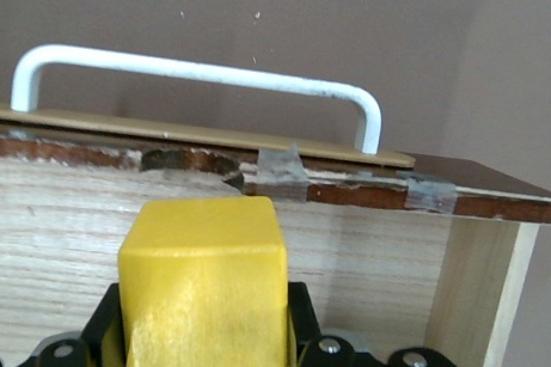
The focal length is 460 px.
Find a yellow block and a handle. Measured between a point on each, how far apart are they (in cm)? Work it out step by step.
Yellow block: at (202, 262), depth: about 13.4 cm
Handle: at (26, 79), depth: about 19.9 cm
Offset in the image plane: about 10.1 cm
Depth offset = 19.9 - 13.4 = 6.5 cm
Straight-line distance = sqrt(offset in the image plane^2 + depth offset^2) = sqrt(10.1^2 + 6.5^2) = 12.0 cm
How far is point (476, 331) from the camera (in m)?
0.233
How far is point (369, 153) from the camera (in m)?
0.217
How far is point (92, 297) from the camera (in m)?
0.254
